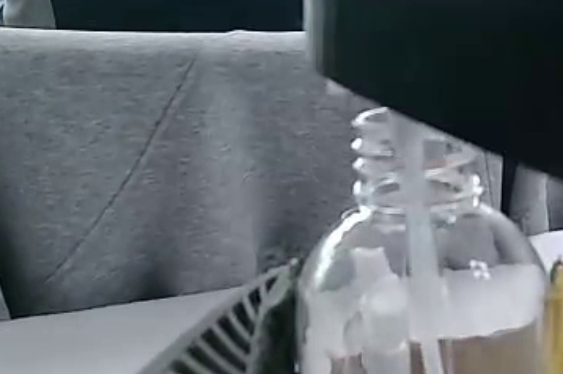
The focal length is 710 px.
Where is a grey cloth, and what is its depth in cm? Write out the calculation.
Location: (63, 170)
Opposite edges: (121, 33), (121, 302)
Apparent span = 302 - 33 = 269 px
Actual span ≈ 19.3 cm
Depth = focal length × actual span / apparent span = 710 × 19.3 / 269 = 50.9 cm
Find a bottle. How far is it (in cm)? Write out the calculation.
Location: (371, 311)
Opposite edges: (299, 308), (544, 308)
Apparent span = 544 - 299 = 245 px
Actual span ≈ 4.0 cm
Depth = focal length × actual span / apparent span = 710 × 4.0 / 245 = 11.6 cm
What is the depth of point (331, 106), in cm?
50.6
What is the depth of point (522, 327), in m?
0.112
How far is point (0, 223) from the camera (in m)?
0.474
